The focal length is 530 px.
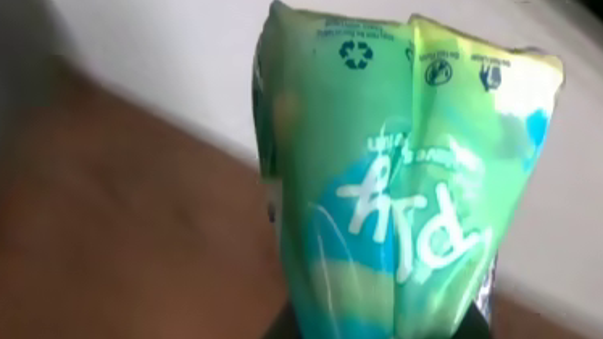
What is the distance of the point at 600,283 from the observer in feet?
2.578

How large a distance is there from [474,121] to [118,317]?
19.57 inches

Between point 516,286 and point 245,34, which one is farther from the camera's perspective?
point 516,286

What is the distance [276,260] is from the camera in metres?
0.627

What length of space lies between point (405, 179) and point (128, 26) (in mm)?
514

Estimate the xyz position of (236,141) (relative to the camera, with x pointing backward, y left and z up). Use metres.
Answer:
(-0.648, 0.077, 0.035)

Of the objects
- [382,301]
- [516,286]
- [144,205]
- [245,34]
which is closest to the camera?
[382,301]

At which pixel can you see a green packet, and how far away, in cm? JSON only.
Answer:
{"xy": [399, 204], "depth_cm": 7.1}

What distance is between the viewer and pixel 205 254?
0.585 meters

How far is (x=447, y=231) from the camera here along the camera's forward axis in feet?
0.235

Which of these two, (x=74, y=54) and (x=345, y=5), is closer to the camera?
(x=345, y=5)

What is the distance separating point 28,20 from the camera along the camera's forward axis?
55.2cm

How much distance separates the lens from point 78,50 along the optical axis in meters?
0.570

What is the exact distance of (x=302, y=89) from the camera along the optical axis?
7.5 cm

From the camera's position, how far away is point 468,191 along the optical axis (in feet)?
0.237

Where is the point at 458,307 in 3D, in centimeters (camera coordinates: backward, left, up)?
(-7.2, -2.2, -1.9)

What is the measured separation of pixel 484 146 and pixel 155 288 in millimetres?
510
